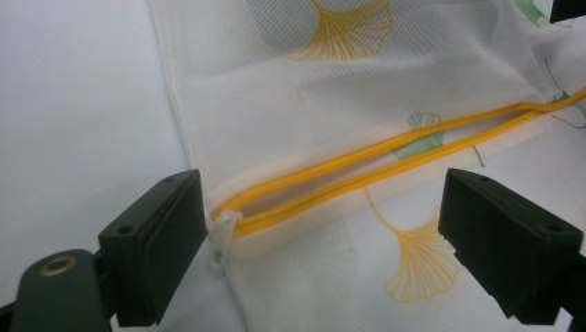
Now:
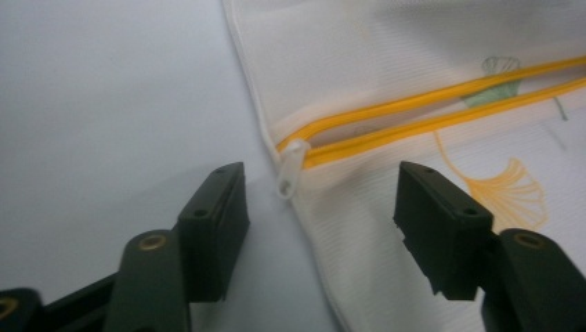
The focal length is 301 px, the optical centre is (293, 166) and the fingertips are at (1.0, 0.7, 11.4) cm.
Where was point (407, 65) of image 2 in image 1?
[340, 124]
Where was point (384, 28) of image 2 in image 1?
[316, 93]
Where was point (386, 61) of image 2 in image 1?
[320, 122]
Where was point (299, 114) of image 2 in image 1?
[232, 182]
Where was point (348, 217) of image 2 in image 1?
[282, 281]
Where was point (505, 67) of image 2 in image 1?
[428, 121]
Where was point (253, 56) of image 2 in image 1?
[191, 124]
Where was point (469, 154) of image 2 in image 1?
[398, 206]
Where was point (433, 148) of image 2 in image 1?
[364, 204]
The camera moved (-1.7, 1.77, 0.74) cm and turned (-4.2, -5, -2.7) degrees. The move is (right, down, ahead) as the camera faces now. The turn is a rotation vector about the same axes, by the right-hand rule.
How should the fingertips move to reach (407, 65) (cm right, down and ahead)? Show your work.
In image 1: (340, 124)
Lens distortion: small
Corrected for the turn = (340, 124) rotated by (4.2, 5, 2.7) degrees = (371, 103)
Parallax in y = 103 − 65 = 38 px
Pixels from centre = 103 − 166 = -63 px
Depth = (focal length × move down − pixels from centre × move ahead) ÷ parallax = (301 × 1.77 − (-63) × 0.74) ÷ 38 = (532.77 − (-46.62)) ÷ 38 = 579.39 ÷ 38 = 15.2 cm
Right of the camera = (x − centre x) × depth ÷ focal length = (407 − 293) × 15.2 ÷ 301 = 5.8 cm
Down from the camera = (y − centre y) × depth ÷ focal length = (65 − 166) × 15.2 ÷ 301 = -5.1 cm
Offset = (right, down, depth) − fingertips = (5.8, -5.1, 15.2) − (1.0, 0.7, 11.4) = (4.8, -5.8, 3.8) cm
Between the fingers? no
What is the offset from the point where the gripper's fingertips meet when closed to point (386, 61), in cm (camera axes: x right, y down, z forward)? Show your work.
In image 1: (320, 122)
Lens distortion: small
Corrected for the turn = (320, 122) rotated by (4.2, 5, 2.7) degrees = (350, 100)
Parallax in y = 100 − 61 = 39 px
Pixels from centre = 100 − 166 = -66 px
Depth = (focal length × move down − pixels from centre × move ahead) ÷ parallax = (301 × 1.77 − (-66) × 0.74) ÷ 39 = (532.77 − (-48.84)) ÷ 39 = 581.61 ÷ 39 = 14.9 cm
Right of the camera = (x − centre x) × depth ÷ focal length = (386 − 293) × 14.9 ÷ 301 = 4.6 cm
Down from the camera = (y − centre y) × depth ÷ focal length = (61 − 166) × 14.9 ÷ 301 = -5.2 cm
Offset = (right, down, depth) − fingertips = (4.6, -5.2, 14.9) − (1.0, 0.7, 11.4) = (3.6, -5.9, 3.5) cm
Between the fingers? no
